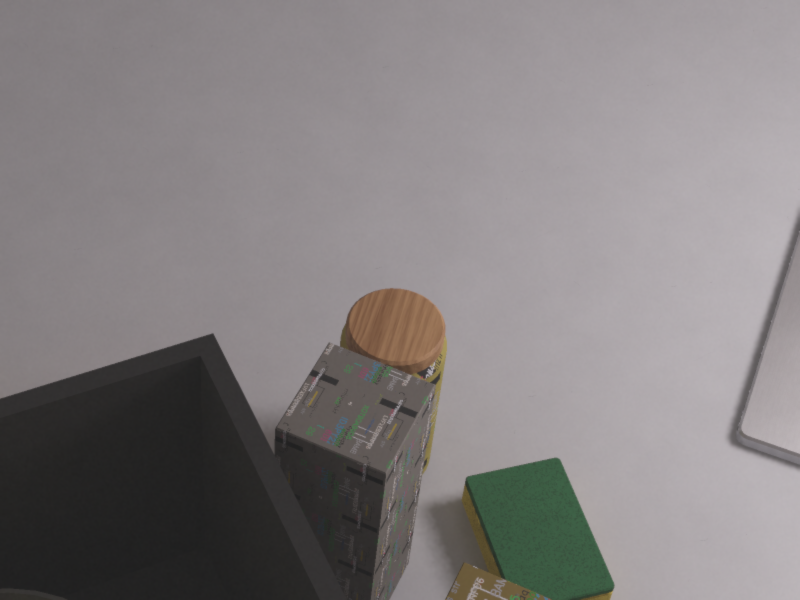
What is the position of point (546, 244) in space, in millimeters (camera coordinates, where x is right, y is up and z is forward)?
(122, 46, 1375)

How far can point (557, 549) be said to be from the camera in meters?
1.150

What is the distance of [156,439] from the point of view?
3.408 feet

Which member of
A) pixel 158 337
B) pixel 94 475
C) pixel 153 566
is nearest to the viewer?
pixel 94 475

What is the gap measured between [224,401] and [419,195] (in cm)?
46.6

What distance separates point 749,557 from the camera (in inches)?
46.94

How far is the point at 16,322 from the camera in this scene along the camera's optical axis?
127.9 centimetres

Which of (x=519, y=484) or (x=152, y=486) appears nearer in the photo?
(x=152, y=486)

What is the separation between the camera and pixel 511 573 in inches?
44.66

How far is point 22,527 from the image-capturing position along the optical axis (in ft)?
3.429

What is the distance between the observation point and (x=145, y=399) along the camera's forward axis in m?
1.003

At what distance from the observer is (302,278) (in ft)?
4.365

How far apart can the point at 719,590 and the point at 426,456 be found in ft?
0.749

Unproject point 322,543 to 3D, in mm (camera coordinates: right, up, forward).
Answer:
(-49, -154, 1049)

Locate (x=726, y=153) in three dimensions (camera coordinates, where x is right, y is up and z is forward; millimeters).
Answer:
(289, 129, 1462)

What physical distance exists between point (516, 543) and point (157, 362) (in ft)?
1.008

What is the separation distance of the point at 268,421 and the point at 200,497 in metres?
0.138

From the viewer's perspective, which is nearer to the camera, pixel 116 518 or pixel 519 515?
pixel 116 518

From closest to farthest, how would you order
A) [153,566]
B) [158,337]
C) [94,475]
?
1. [94,475]
2. [153,566]
3. [158,337]

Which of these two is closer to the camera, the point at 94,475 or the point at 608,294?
the point at 94,475

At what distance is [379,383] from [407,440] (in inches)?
1.62

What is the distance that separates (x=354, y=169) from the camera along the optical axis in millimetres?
1414

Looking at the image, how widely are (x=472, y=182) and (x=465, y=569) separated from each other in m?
0.426
